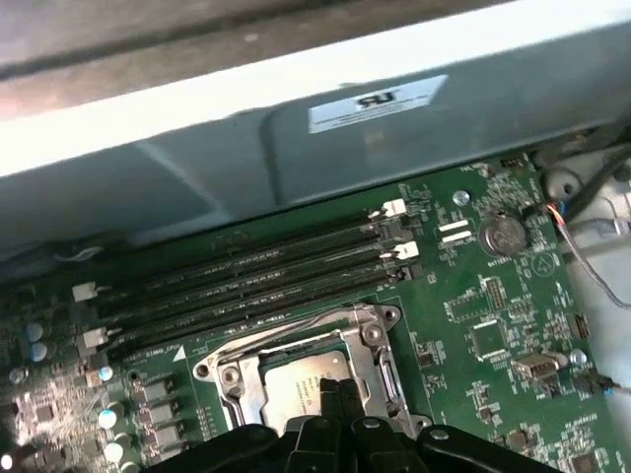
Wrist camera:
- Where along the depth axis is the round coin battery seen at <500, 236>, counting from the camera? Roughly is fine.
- 19 centimeters.
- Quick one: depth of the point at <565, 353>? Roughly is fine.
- 20 centimeters.
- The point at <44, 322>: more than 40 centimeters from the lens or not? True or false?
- False.
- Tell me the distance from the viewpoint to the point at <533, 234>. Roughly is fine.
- 20 centimeters.
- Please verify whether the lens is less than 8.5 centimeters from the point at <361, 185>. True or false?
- False.
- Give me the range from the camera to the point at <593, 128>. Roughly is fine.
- 20 centimeters.
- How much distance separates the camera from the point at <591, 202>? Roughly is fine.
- 22 centimeters.
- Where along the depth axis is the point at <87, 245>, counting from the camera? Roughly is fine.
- 16 centimeters.
